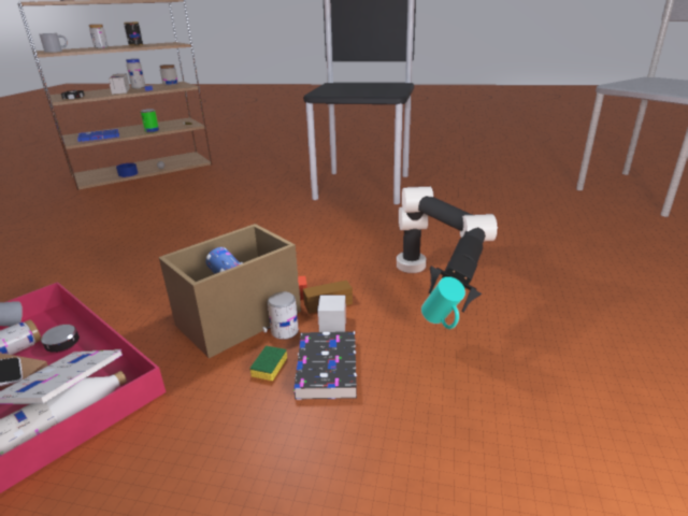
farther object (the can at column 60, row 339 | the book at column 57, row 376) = the can
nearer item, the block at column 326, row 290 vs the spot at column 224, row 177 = the block at column 326, row 290
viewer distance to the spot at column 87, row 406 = 0.98 m
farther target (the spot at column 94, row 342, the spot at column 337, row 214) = the spot at column 337, row 214
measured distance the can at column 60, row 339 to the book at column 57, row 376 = 0.25 m
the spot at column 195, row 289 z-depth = 1.12 m
